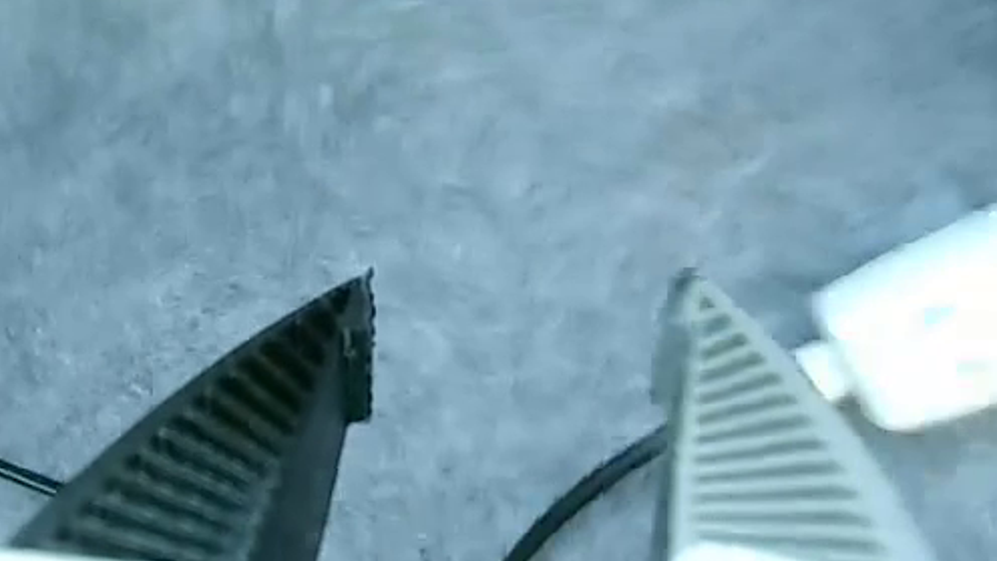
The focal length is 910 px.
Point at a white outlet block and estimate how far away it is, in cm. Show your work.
Location: (951, 310)
Edges: (908, 244), (980, 408)
Span in pixels = √((980 − 908)² + (408 − 244)²) = 179 px
Real span ≈ 3.3 cm
Depth = focal length × real span / span in pixels = 910 × 3.3 / 179 = 16.8 cm
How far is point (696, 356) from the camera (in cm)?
10.9
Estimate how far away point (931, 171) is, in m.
0.183
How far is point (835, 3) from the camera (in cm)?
17.9
